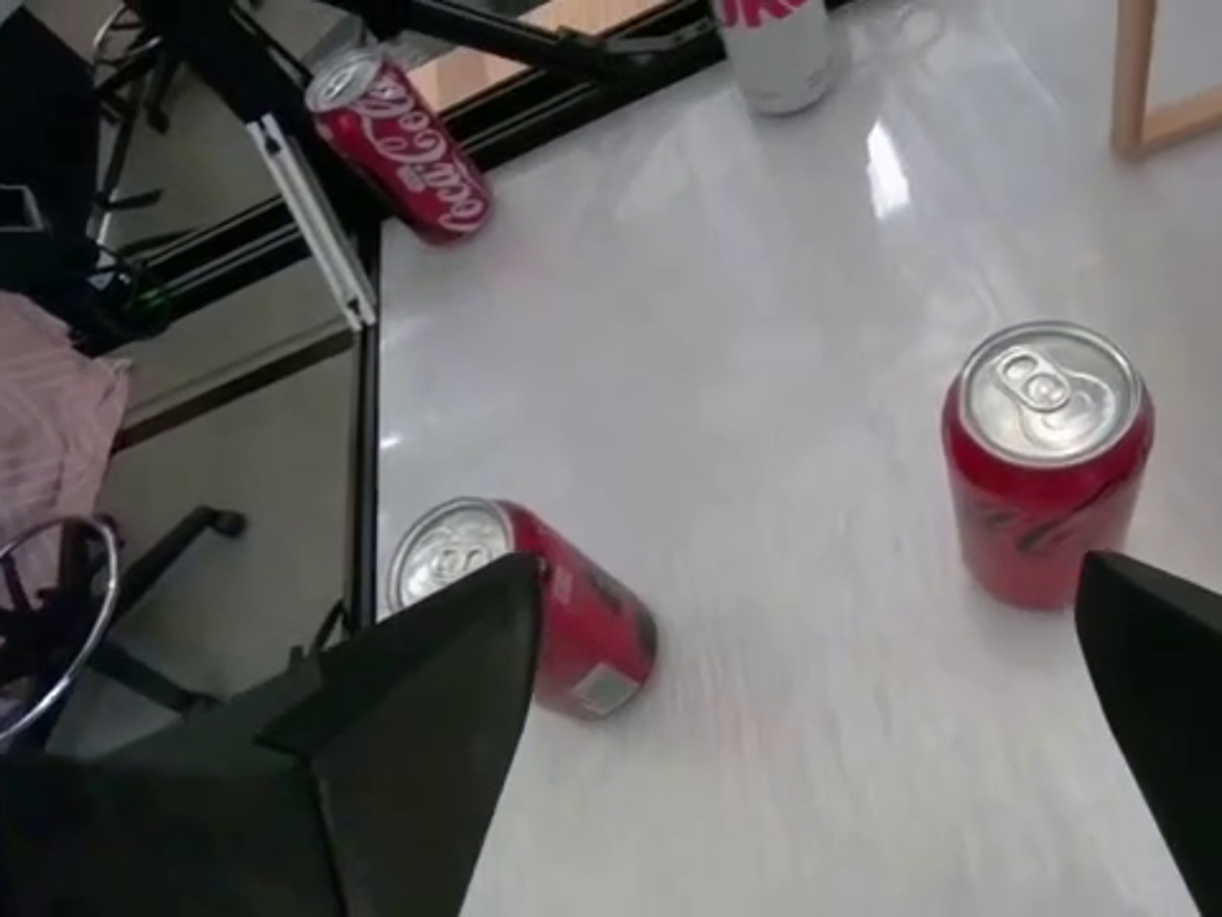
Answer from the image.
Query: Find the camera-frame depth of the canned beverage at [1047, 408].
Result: 25.1 centimetres
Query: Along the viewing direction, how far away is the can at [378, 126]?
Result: 51.1 centimetres
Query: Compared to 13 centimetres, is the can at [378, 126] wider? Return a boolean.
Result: False
